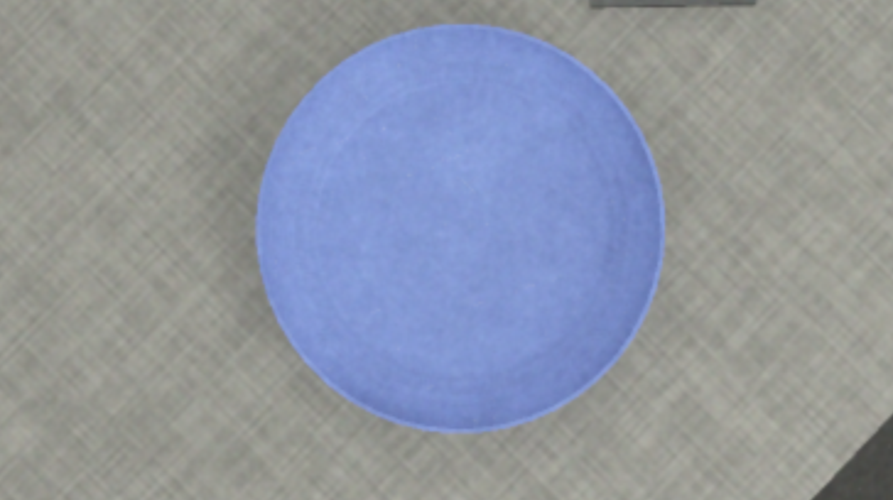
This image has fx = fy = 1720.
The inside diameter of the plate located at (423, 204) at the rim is 17 centimetres.
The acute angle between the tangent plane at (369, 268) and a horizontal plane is 0°.
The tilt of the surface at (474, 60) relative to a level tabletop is 26°.
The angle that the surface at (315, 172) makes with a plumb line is 69°.
